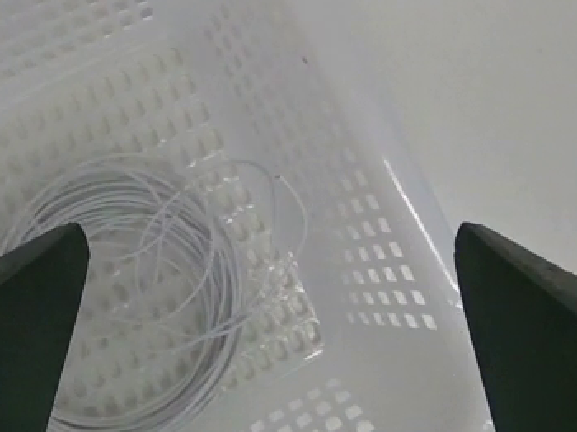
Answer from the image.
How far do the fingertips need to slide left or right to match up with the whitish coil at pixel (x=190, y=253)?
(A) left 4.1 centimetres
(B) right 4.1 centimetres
(A) left 4.1 centimetres
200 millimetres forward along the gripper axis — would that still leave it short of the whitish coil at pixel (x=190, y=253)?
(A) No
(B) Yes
(A) No
